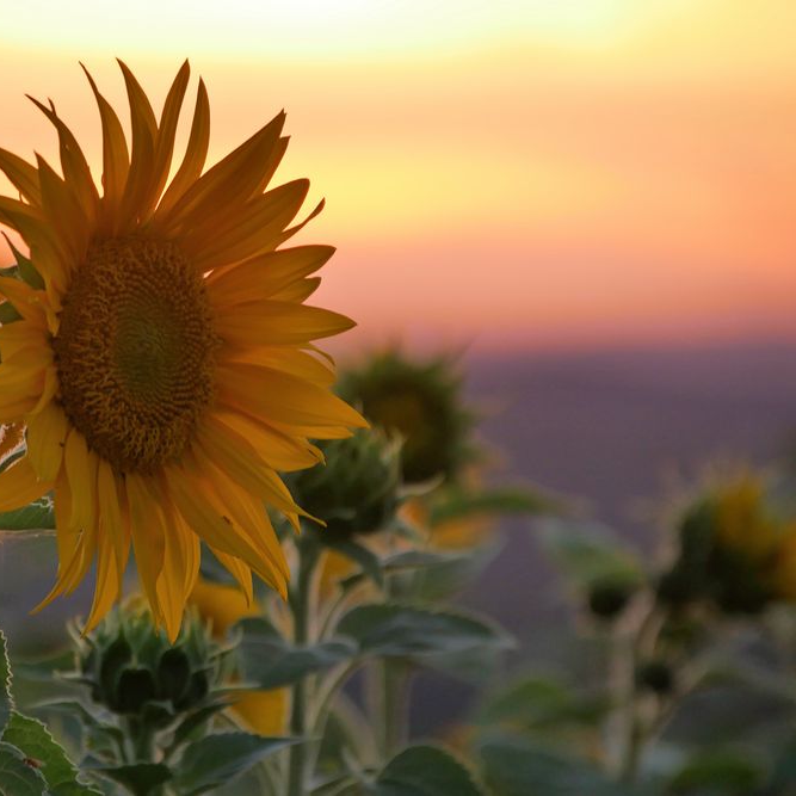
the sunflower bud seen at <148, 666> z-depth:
1002 mm
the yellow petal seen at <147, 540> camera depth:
973 mm
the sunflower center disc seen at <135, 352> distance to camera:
980 mm
